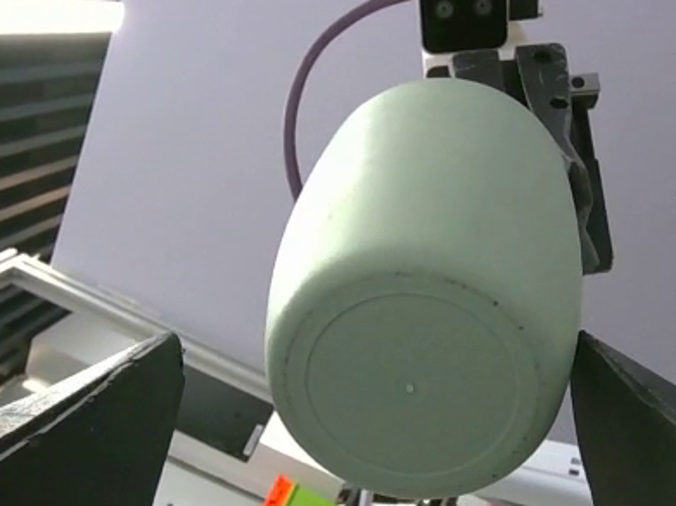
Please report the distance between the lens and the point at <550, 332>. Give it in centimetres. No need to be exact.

About 11 centimetres

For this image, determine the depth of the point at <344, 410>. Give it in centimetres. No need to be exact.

About 12 centimetres

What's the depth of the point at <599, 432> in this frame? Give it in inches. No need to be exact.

About 5 inches

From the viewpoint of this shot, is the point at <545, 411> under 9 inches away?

Yep

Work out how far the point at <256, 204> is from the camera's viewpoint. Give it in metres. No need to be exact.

About 0.86 metres

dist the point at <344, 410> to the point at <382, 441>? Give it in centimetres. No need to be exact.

About 1 centimetre

